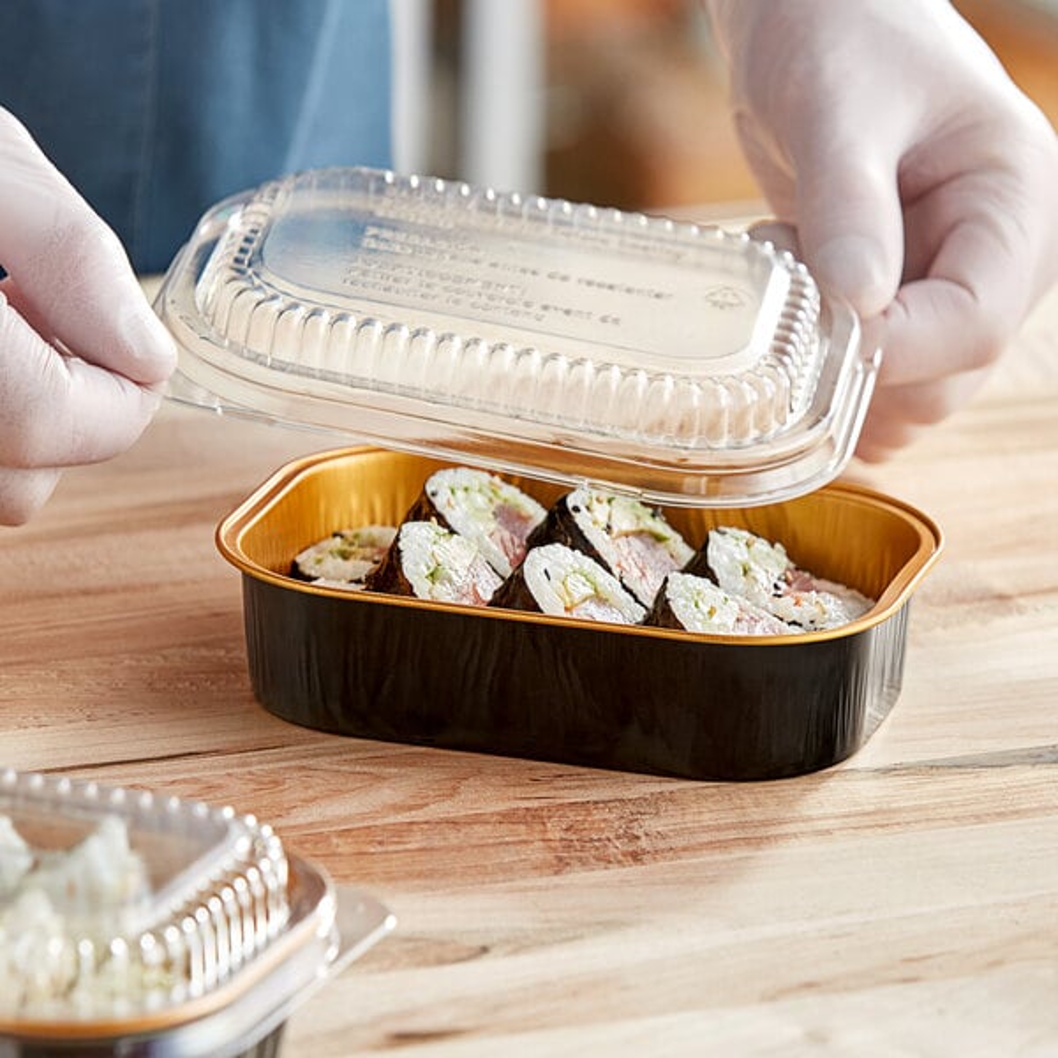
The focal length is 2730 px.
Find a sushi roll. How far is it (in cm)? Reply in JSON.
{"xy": [778, 581], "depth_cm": 71.3}
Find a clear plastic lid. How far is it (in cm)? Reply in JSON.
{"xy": [522, 334], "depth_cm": 68.5}
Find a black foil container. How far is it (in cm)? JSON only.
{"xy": [572, 655], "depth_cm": 65.7}
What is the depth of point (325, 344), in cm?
68.5
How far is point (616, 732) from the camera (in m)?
0.67
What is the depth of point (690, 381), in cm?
67.8
